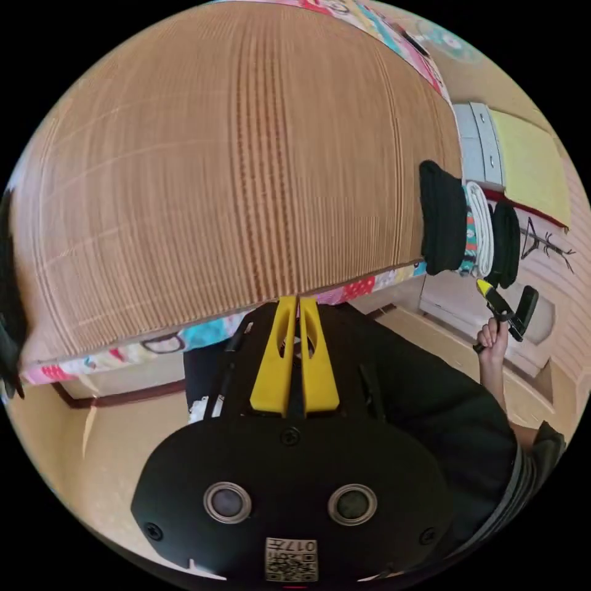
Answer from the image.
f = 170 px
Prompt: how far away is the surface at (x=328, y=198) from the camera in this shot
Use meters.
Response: 0.207

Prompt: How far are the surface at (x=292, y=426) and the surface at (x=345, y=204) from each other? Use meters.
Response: 0.261

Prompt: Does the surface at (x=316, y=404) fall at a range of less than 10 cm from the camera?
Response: yes

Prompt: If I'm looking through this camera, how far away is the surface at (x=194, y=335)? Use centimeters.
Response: 18.8

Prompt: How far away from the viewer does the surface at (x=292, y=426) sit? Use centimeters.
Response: 4.9

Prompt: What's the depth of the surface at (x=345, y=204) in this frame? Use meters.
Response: 0.223

